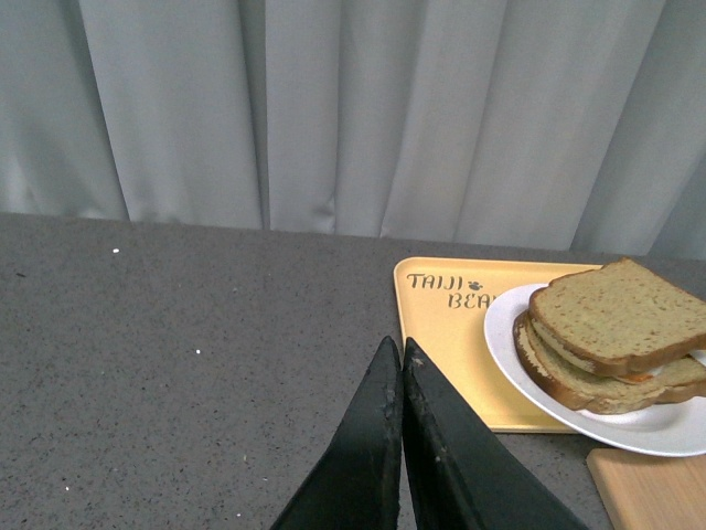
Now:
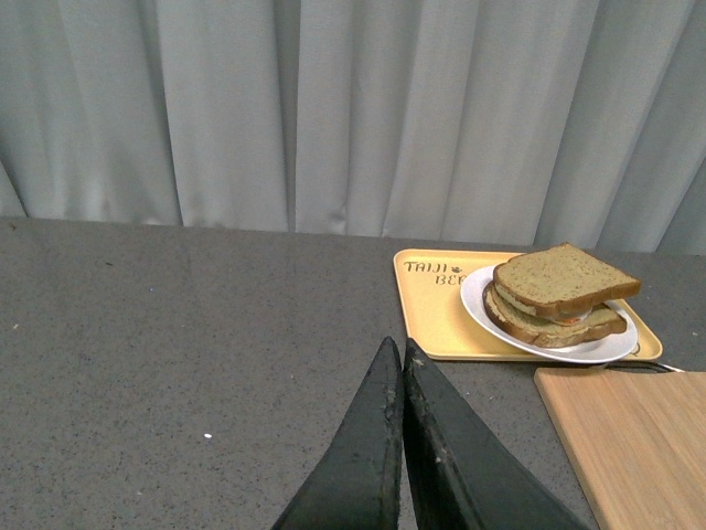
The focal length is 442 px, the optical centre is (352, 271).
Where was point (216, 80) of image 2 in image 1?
[155, 27]
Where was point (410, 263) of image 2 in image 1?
[416, 276]
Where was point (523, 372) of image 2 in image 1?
[571, 450]
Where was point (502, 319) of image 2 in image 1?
[542, 373]
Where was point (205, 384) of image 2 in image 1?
[115, 474]
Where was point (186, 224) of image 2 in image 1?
[133, 218]
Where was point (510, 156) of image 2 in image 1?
[550, 137]
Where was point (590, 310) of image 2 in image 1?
[668, 363]
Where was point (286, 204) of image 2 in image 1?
[258, 195]
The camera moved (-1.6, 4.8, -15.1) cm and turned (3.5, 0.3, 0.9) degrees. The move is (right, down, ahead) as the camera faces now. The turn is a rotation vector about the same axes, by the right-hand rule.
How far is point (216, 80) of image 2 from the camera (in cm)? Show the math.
Match in image 1: (155, 27)
Lens distortion: small
Corrected for the turn = (155, 27) rotated by (-3.5, -0.3, -0.9) degrees = (155, 64)
Disparity in x = 155 - 216 = -61 px
Pixels from centre = 155 - 352 = -197 px
Depth = (focal length × move right - pixels from centre × move ahead) / disparity = (442 × (-1.6) - (-197) × (-15.1)) / (-61) = (-707.2 - 2974.7) / (-61) = -3681.9 / (-61) = 60.4 cm
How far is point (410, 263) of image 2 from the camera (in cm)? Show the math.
Match in image 1: (416, 276)
Lens distortion: small
Corrected for the turn = (416, 276) rotated by (-3.5, -0.3, -0.9) degrees = (414, 302)
Disparity in y = 302 - 263 = 39 px
Pixels from centre = 302 - 271 = 31 px
Depth = (focal length × move down - pixels from centre × move ahead) / disparity = (442 × 4.8 - 31 × (-15.1)) / 39 = (2121.6 - (-468.1)) / 39 = 2589.7 / 39 = 66.4 cm
